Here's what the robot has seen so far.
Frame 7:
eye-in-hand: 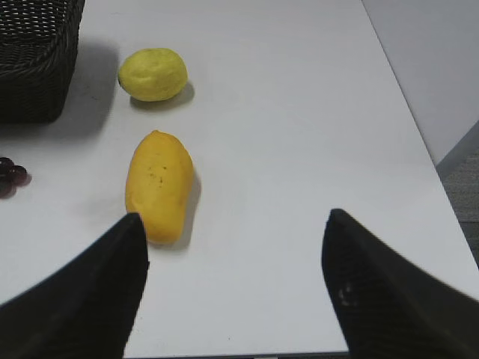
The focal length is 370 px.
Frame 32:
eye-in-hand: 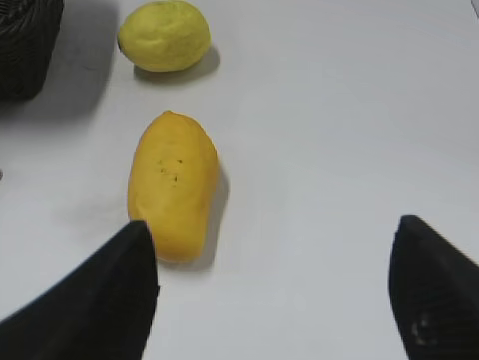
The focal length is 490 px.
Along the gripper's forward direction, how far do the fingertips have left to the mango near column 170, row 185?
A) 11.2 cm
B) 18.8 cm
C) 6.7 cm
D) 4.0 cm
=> B
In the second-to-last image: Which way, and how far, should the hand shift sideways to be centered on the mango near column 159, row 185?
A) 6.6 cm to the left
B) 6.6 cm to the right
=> A
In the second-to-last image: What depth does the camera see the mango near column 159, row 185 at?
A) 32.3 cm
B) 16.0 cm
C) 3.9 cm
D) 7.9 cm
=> A
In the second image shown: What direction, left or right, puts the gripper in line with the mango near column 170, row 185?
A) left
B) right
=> A
